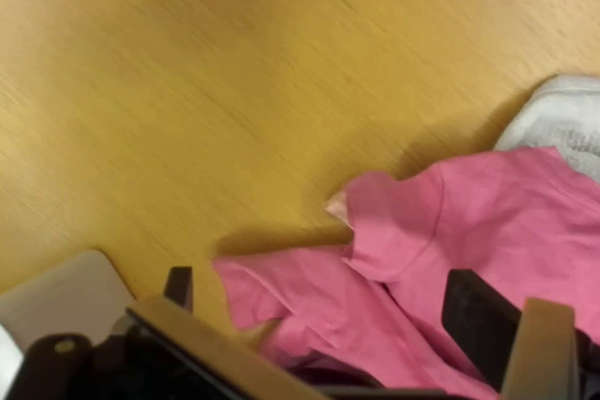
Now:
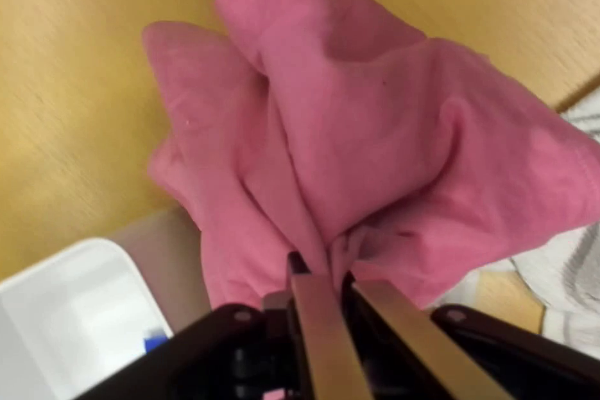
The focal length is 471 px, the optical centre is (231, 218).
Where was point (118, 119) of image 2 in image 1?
[18, 158]
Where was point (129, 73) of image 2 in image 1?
[25, 110]
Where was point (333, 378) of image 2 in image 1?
on the gripper
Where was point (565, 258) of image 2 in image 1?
hidden
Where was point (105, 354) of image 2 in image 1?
out of view
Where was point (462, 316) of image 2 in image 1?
on the gripper
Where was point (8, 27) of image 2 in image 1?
out of view
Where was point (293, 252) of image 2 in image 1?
moved
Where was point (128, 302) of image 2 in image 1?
hidden
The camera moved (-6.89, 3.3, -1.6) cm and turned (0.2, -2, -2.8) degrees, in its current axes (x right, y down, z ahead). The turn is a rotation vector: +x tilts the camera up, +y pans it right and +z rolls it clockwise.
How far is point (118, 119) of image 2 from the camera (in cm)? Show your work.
Match in image 1: (18, 158)
Lens distortion: small
With the camera's turn undone = (18, 158) rotated by (-0.2, 2, 2.8) degrees = (41, 151)
Parallax in x = 41 − 118 = -77 px
Pixels from centre = 41 − 231 = -190 px
Depth = (focal length × move right − pixels from centre × move ahead) ÷ parallax = (471 × (-6.89) − (-190) × (-1.6)) ÷ (-77) = (-3245.19 − 304) ÷ (-77) = -3549.19 ÷ (-77) = 46.1 cm
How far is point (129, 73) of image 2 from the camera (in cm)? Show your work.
Match in image 1: (25, 110)
Lens distortion: small
With the camera's turn undone = (25, 110) rotated by (-0.2, 2, 2.8) degrees = (50, 104)
Parallax in x = 50 − 129 = -79 px
Pixels from centre = 50 − 231 = -181 px
Depth = (focal length × move right − pixels from centre × move ahead) ÷ parallax = (471 × (-6.89) − (-181) × (-1.6)) ÷ (-79) = (-3245.19 − 289.6) ÷ (-79) = -3534.79 ÷ (-79) = 44.7 cm
